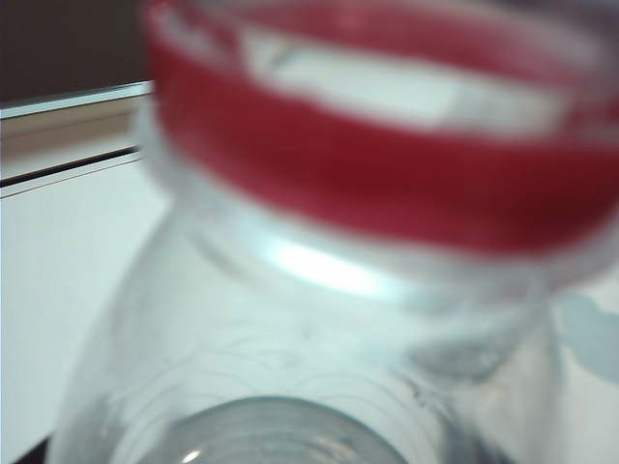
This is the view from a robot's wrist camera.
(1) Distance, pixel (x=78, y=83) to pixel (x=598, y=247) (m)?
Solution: 0.687m
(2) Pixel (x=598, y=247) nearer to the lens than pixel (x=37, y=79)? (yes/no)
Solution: no
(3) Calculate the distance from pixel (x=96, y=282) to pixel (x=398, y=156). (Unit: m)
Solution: 0.439m
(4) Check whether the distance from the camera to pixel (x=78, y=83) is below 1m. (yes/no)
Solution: yes
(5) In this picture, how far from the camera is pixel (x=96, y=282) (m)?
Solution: 0.301m
